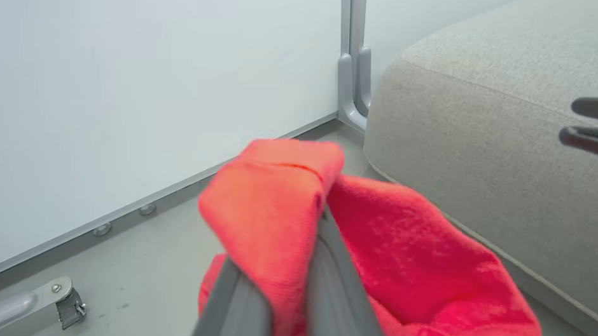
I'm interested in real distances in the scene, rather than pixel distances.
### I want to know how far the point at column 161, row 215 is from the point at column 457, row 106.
64.2 centimeters.

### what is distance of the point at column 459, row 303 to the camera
12.8 centimeters.

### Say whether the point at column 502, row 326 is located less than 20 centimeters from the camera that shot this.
Yes.

